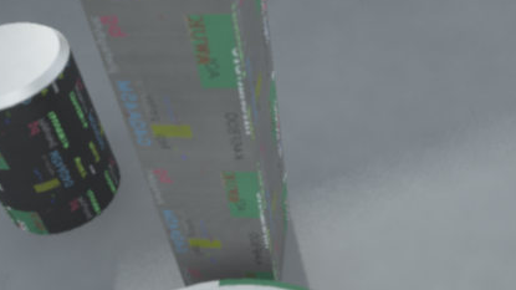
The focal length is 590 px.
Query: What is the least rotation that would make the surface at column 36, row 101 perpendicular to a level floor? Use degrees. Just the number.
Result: 1
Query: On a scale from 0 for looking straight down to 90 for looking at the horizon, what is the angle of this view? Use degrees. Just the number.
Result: 45
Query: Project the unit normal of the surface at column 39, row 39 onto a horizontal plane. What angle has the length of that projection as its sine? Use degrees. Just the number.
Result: 0
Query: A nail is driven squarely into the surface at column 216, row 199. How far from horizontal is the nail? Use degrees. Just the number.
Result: 0
